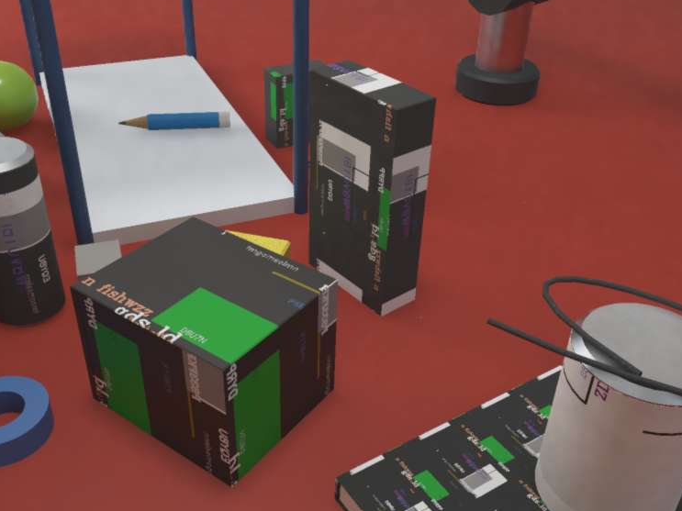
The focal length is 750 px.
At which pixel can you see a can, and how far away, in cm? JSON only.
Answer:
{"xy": [622, 425], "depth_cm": 34.8}

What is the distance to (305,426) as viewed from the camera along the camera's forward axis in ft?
1.594

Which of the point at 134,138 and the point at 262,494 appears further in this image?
the point at 134,138

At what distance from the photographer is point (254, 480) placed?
0.448 m

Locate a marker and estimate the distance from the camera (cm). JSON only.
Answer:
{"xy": [181, 120], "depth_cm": 80.9}

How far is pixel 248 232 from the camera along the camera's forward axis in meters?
0.680

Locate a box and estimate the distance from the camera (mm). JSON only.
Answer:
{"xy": [368, 182], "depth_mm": 537}

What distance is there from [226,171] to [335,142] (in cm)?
21.9

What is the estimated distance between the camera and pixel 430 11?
129.1 centimetres

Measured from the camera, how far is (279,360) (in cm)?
43.7

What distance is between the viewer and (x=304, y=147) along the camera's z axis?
672mm

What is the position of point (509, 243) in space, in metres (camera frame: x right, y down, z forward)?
(0.152, -0.011, 0.678)

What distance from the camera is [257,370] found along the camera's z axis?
0.420 m

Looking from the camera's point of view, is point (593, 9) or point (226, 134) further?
point (593, 9)

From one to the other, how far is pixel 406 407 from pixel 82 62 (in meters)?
0.758

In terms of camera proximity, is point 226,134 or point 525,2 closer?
point 226,134

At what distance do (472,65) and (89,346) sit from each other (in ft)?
2.186

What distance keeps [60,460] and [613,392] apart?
32.3 centimetres

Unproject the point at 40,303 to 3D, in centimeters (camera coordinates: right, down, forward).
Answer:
(-22.1, 3.5, 55.0)

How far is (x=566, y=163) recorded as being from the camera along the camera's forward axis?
2.680 feet
